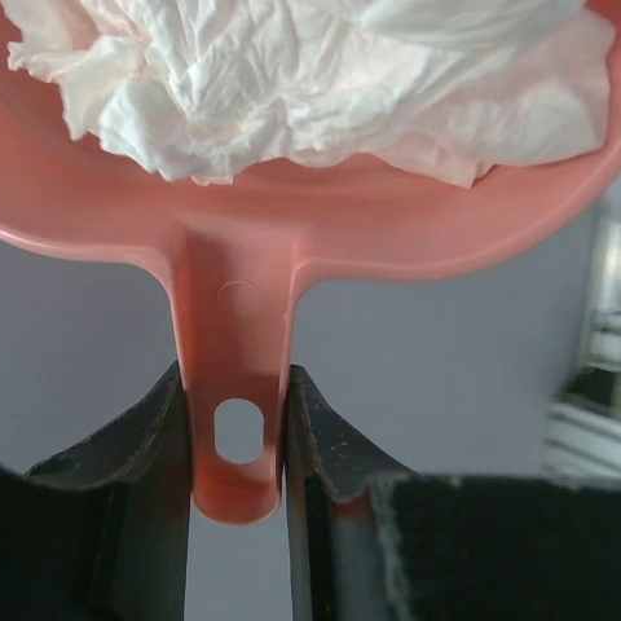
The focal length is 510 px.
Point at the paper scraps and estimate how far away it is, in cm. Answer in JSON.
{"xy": [295, 91], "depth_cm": 10.6}
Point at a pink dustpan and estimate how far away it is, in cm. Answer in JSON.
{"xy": [243, 246], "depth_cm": 10.5}
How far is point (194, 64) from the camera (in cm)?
10.4
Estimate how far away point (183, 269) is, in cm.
10.3
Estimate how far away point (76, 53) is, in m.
0.107
